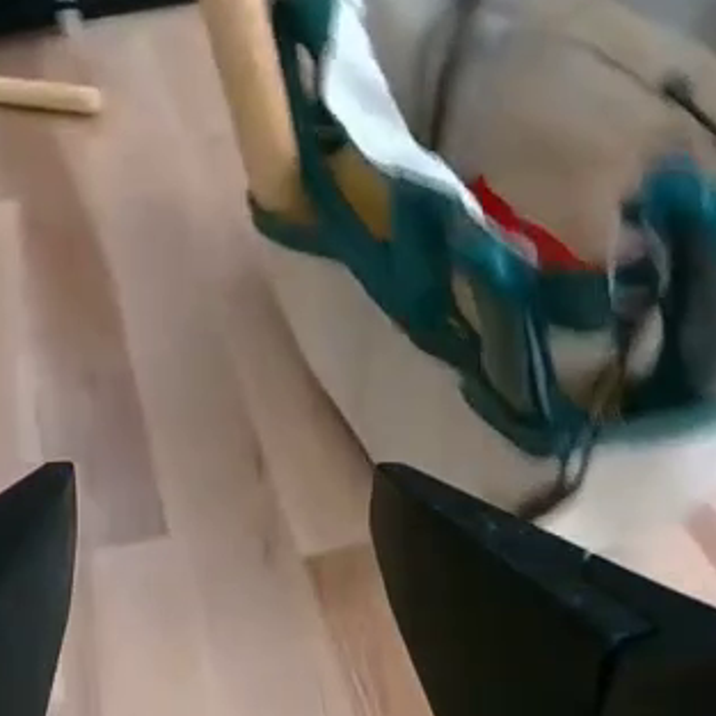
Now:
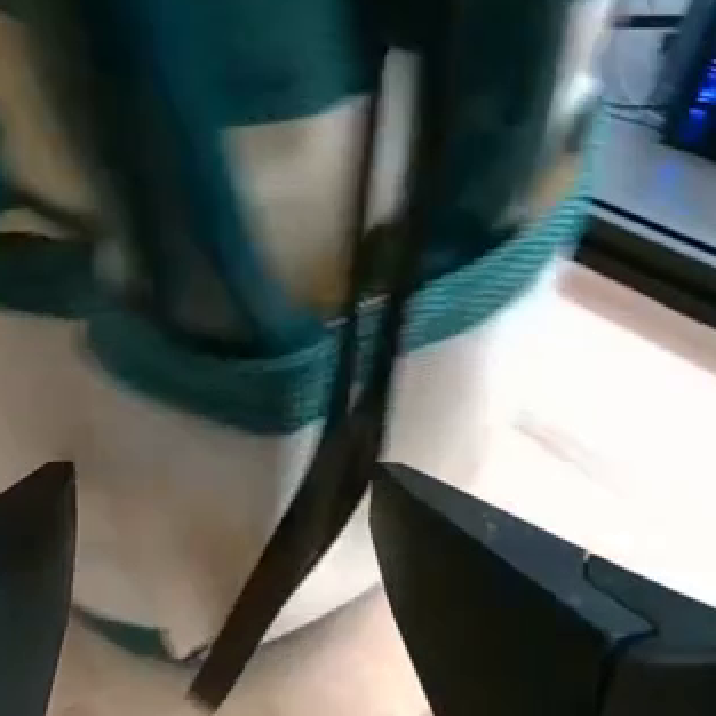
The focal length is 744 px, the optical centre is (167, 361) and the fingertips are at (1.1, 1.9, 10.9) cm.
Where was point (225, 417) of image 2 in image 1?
[516, 442]
